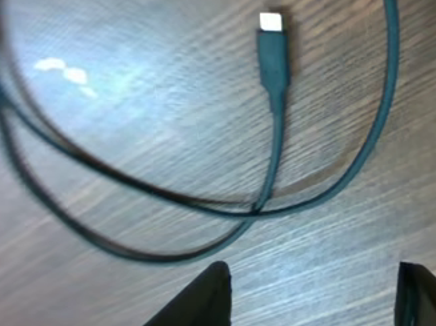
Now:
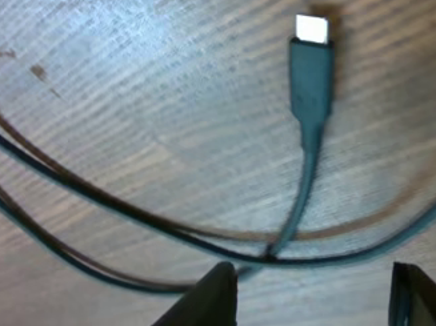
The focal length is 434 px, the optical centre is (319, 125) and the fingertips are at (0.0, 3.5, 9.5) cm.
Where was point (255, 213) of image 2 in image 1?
[241, 176]
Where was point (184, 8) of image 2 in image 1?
[183, 17]
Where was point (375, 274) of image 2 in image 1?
[338, 219]
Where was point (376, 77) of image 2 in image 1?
[319, 55]
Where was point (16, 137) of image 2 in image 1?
[54, 132]
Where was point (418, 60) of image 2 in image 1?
[345, 39]
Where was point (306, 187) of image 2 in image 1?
[277, 148]
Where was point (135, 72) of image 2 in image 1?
[147, 68]
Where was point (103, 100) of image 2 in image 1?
[123, 93]
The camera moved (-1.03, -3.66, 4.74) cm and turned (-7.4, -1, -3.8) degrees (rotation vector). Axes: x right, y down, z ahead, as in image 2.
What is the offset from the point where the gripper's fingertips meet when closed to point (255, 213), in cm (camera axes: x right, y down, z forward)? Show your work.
In image 1: (241, 176)
Lens distortion: small
Corrected for the turn = (241, 176) rotated by (7.4, 1, 3.8) degrees = (248, 115)
Disparity in y = 115 - 213 = -98 px
Pixels from centre = 115 - 125 = -10 px
Depth = (focal length · move down - pixels from centre · move ahead) / disparity = (434 · (-3.66) - (-10) · 4.74) / (-98) = (-1588.44 - (-47.4)) / (-98) = -1541.04 / (-98) = 15.7 cm
Right of the camera = (x - centre x) · depth / focal length = (255 - 319) · 15.7 / 434 = -2.3 cm
Down from the camera = (y - centre y) · depth / focal length = (213 - 125) · 15.7 / 434 = 3.2 cm
From the fingertips = (right, down, depth) - fingertips = (-2.3, 3.2, 15.7) - (0.0, 3.5, 9.5) = (-2.3, -0.3, 6.2) cm
Between the fingers? no
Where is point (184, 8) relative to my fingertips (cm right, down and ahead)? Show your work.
In image 1: (183, 17)
Lens distortion: small
Corrected for the turn = (183, 17) rotated by (7.4, 1, 3.8) degrees = (195, -53)
Disparity in y = -53 - 8 = -61 px
Pixels from centre = -53 - 125 = -178 px
Depth = (focal length · move down - pixels from centre · move ahead) / disparity = (434 · (-3.66) - (-178) · 4.74) / (-61) = (-1588.44 - (-843.72)) / (-61) = -744.72 / (-61) = 12.2 cm
Right of the camera = (x - centre x) · depth / focal length = (184 - 319) · 12.2 / 434 = -3.8 cm
Down from the camera = (y - centre y) · depth / focal length = (8 - 125) · 12.2 / 434 = -3.3 cm
From the fingertips = (right, down, depth) - fingertips = (-3.8, -3.3, 12.2) - (0.0, 3.5, 9.5) = (-3.8, -6.8, 2.7) cm
Between the fingers? no
